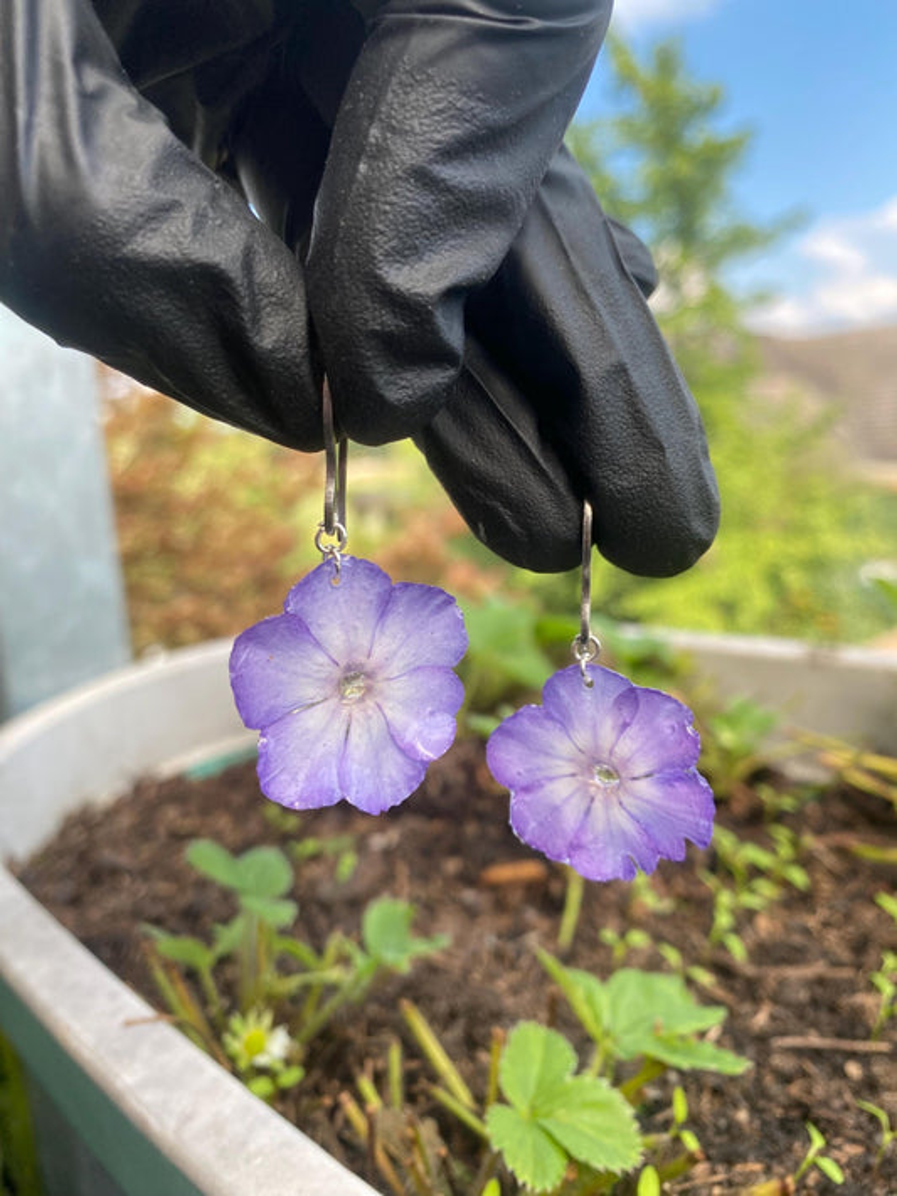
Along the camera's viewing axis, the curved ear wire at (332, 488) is 15.4 cm out.
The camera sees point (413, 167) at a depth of 14.3 cm.
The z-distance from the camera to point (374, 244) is 14.3 cm.
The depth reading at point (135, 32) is 16.4 cm.
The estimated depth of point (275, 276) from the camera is 14.7 cm.
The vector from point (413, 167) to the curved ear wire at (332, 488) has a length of 3.7 cm.
